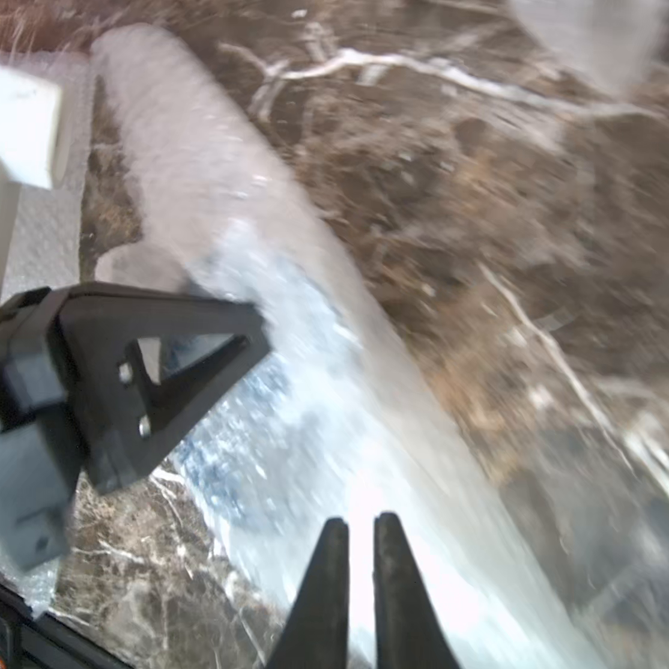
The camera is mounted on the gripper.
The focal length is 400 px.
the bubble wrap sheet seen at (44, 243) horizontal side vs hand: Left.
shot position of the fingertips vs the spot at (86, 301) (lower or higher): Lower.
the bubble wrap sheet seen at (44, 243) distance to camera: 30.7 cm.
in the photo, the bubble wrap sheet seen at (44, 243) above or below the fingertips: Above.
